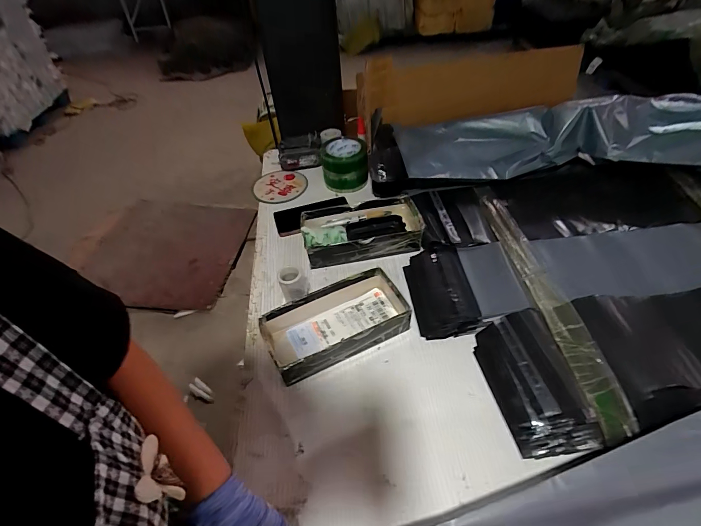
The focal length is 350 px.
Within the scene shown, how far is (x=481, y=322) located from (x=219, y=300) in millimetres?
1380

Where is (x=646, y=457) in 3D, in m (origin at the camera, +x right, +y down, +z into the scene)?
(0.314, 0.206, 0.372)

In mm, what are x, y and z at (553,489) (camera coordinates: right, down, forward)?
(208, 232, 360)

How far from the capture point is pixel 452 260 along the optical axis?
640mm

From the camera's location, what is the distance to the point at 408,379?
1.658 ft

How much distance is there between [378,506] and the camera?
40.7 cm

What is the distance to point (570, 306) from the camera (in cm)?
53.6

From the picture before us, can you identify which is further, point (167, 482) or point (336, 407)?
point (336, 407)

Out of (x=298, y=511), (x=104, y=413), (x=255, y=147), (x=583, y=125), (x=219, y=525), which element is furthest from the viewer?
(x=255, y=147)

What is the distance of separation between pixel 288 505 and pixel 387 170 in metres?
0.61

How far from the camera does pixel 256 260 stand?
0.70 metres

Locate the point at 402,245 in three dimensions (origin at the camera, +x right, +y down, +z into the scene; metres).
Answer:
(0.098, -0.032, 0.658)

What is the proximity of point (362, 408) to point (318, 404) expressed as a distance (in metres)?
0.06

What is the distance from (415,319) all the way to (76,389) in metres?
0.44

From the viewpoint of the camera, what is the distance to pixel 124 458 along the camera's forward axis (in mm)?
239

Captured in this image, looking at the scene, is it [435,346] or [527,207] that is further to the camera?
[527,207]

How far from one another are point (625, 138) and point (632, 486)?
69.2 centimetres

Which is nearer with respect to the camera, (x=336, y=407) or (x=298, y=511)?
(x=298, y=511)

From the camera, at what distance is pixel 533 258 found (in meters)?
0.63

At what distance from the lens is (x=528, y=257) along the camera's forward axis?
63.0cm

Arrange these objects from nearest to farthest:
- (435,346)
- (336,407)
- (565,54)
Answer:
(336,407) < (435,346) < (565,54)

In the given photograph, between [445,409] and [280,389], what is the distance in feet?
0.76

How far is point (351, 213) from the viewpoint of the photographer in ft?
2.32
